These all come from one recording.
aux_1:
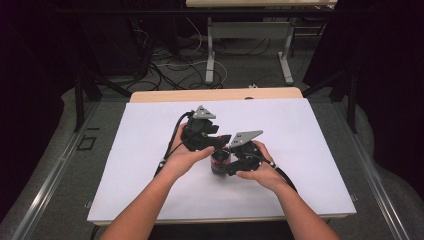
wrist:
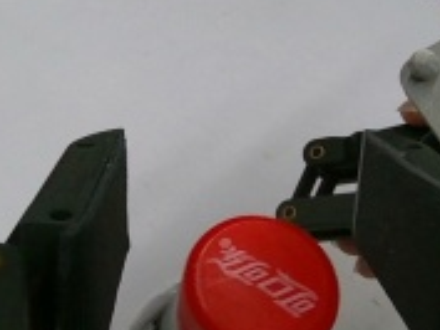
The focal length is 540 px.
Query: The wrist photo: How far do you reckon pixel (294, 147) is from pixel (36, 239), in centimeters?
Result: Looks like 28.4 cm.
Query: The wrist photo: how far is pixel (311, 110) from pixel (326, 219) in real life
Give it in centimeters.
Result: Looks like 20.8 cm.
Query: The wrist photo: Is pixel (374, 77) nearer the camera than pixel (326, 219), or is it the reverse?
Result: Pixel (326, 219) is the nearer one.
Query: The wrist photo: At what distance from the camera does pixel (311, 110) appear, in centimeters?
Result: Depth: 37.1 cm.
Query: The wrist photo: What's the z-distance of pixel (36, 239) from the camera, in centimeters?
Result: Maybe 7.8 cm.
